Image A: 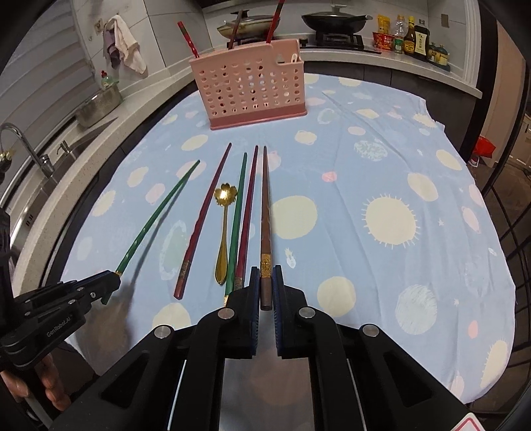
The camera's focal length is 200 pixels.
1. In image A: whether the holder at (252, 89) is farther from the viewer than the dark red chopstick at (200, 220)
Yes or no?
Yes
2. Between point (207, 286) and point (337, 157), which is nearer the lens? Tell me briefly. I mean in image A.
That would be point (207, 286).
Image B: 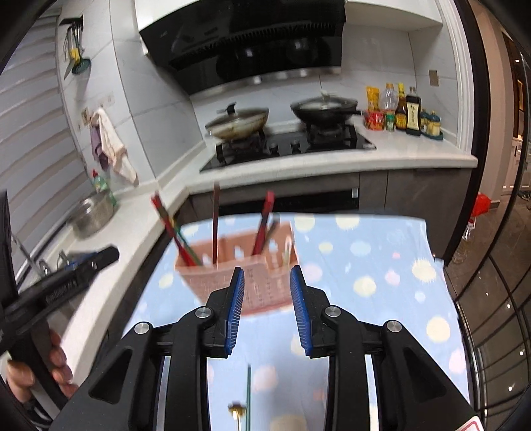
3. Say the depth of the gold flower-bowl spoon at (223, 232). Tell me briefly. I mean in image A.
21.2 cm, roughly.
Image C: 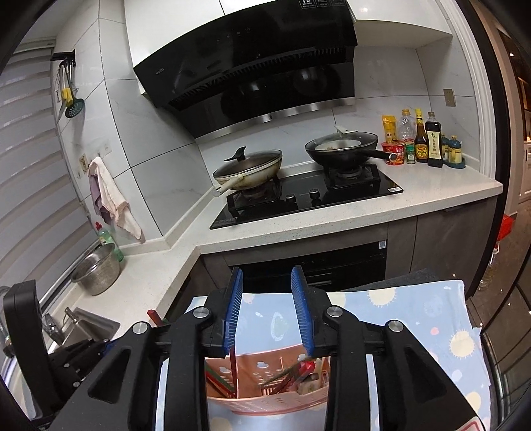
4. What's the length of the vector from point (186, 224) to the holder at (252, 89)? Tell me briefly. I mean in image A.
About 24.4 cm, straight-line.
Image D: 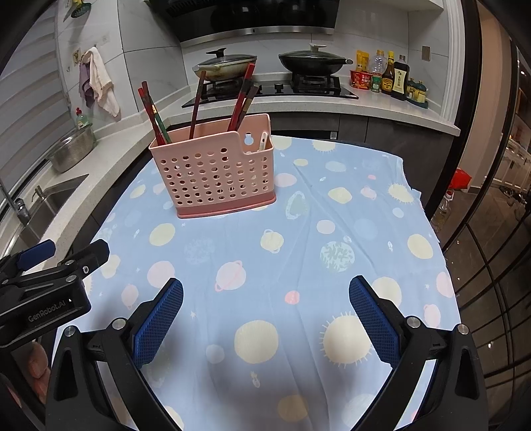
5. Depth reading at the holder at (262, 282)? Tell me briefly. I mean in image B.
Its depth is about 30.3 cm.
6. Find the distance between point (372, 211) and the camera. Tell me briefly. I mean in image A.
About 19.9 cm from the camera.
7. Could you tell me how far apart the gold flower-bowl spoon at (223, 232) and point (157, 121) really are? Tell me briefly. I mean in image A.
Roughly 51.7 cm in a straight line.
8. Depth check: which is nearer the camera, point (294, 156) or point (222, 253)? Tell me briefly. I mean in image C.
It's point (222, 253).
